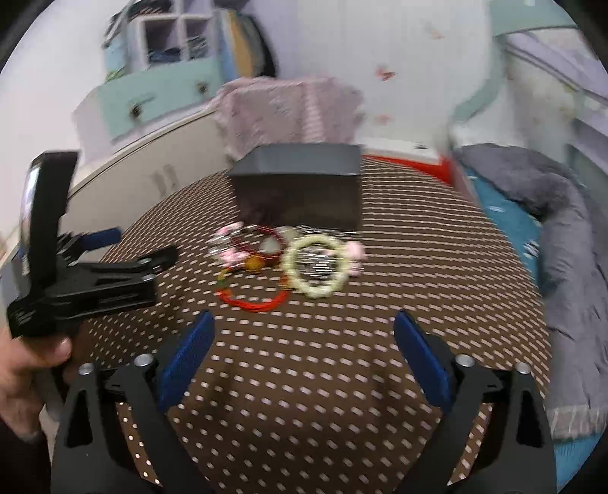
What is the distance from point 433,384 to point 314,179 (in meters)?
0.19

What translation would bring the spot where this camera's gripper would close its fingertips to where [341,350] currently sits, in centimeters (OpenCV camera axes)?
(2.6, 3.5, 2.3)

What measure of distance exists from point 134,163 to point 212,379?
32.26 inches

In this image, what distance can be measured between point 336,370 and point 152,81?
1.11 meters

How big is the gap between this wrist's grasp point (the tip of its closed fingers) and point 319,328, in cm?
4.6

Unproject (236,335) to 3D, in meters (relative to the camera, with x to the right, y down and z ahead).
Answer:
(-0.051, 0.067, 0.168)

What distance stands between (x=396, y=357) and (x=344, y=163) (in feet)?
0.60

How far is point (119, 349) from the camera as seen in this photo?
152mm

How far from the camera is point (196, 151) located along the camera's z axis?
905mm

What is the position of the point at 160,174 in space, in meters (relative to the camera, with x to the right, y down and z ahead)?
(-0.546, -0.284, 0.753)

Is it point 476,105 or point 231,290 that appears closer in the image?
point 231,290

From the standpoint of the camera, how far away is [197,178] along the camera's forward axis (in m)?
0.95

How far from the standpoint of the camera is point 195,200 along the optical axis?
33.7 centimetres

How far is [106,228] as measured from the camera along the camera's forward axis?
0.57 m

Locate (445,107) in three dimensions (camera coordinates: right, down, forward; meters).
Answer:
(0.956, -0.943, 1.153)

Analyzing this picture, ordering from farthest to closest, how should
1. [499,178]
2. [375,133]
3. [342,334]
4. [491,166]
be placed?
[375,133]
[491,166]
[499,178]
[342,334]

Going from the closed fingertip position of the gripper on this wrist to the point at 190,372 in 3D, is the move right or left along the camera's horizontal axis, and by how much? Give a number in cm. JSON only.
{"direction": "left", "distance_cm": 4.5}

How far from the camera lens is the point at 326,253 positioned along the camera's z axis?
21.6 cm

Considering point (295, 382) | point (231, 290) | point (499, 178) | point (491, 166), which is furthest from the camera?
point (491, 166)

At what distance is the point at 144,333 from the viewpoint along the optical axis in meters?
0.17

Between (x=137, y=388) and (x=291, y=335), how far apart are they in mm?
125

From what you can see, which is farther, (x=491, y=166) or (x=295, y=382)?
(x=491, y=166)

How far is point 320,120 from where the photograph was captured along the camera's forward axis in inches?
35.48

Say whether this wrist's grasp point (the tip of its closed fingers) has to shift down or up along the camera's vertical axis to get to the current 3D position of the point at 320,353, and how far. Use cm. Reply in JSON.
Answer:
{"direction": "down", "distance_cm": 3.6}

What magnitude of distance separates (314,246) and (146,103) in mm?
968

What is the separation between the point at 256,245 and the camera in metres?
0.24

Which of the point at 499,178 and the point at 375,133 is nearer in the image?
the point at 499,178
